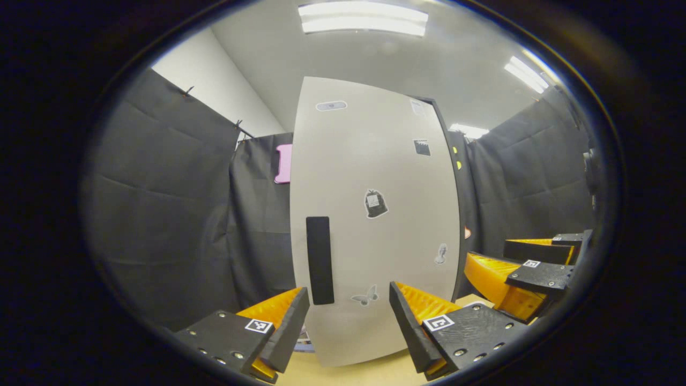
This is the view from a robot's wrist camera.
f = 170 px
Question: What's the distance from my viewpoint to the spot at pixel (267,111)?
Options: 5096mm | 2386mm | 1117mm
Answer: 2386mm

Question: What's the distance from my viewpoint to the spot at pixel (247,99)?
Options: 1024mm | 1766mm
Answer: 1766mm

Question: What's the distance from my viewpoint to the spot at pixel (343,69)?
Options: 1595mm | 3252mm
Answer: 1595mm

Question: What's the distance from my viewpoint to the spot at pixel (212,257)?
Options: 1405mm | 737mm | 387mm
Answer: 737mm

